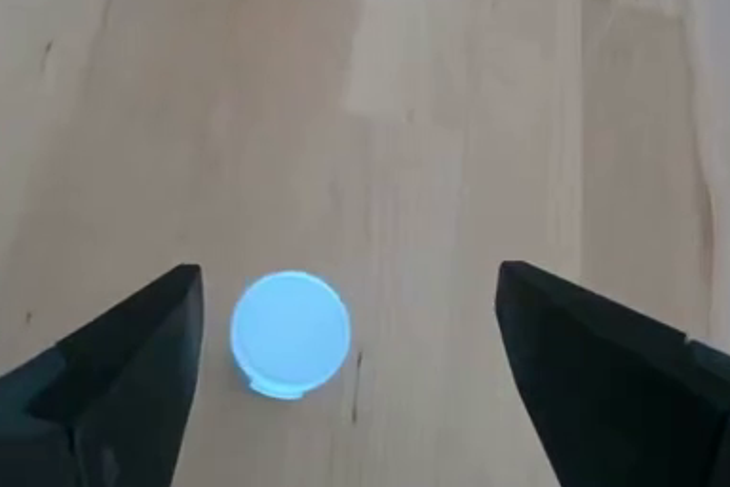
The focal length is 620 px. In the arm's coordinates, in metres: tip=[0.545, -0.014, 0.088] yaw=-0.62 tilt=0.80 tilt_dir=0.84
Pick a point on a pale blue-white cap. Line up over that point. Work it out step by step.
Pale blue-white cap: pixel (291, 331)
Going straight down, the gripper lands at: (334, 327)
Offset right in the picture ≈ -0.009 m
Offset up in the picture ≈ -0.001 m
Picture right, in the arm's axes = (cos(yaw), sin(yaw)) = (cos(-0.62), sin(-0.62)) = (0.814, -0.581)
Picture up, in the arm's axes = (-sin(yaw), cos(yaw)) = (0.581, 0.814)
Move = offset right × picture right + offset up × picture up = -0.009 × (0.814, -0.581) + (-0.001) × (0.581, 0.814) = (-0.008, 0.004) m
Goal = tip + move = (0.545, -0.014) + (-0.008, 0.004) = (0.537, -0.010) m
Distance to move = √((-0.008)² + 0.004²) = 0.009 m
Lined up already (within 0.02 m)? 0.009 < 0.02, so yes
